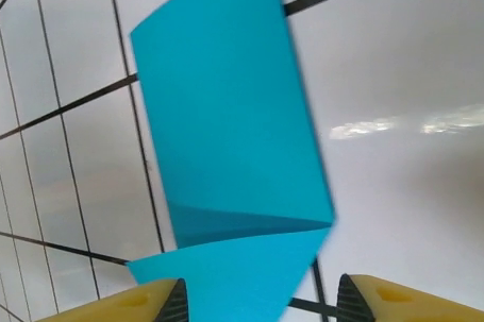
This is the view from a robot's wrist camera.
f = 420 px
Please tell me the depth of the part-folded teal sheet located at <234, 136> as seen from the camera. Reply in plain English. The camera sees the part-folded teal sheet located at <234, 136> at a depth of 6.4 inches.
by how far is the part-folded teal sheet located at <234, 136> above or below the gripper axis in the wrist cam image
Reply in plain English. The gripper's vertical error to the part-folded teal sheet located at <234, 136>, expressed in its own frame, is 0.1 inches up.
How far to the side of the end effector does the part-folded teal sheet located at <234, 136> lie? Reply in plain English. Laterally, the part-folded teal sheet located at <234, 136> lies away from the gripper tips by 0.4 inches left.
